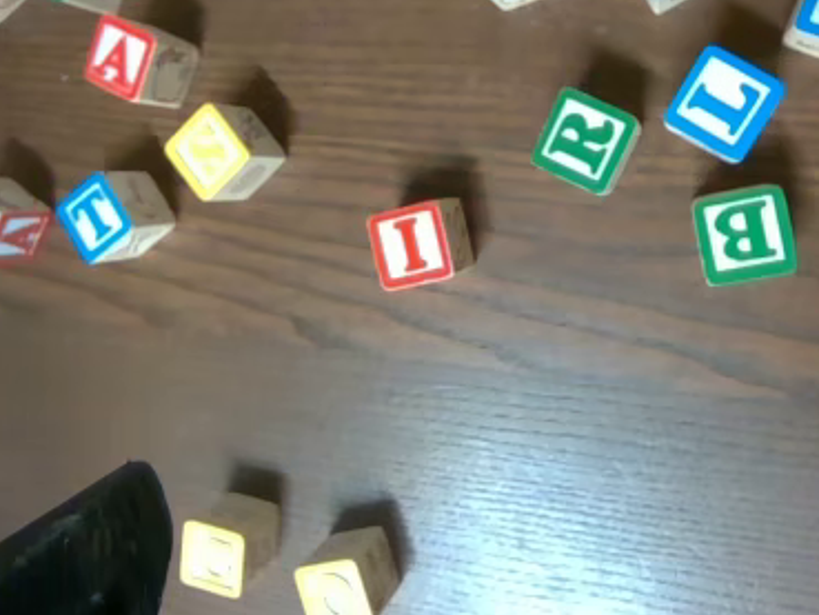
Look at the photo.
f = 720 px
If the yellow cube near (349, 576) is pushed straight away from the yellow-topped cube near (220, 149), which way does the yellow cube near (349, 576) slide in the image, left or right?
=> right
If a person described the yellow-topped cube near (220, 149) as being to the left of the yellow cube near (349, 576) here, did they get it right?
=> yes
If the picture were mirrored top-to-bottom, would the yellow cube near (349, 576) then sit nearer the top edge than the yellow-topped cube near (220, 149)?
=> yes
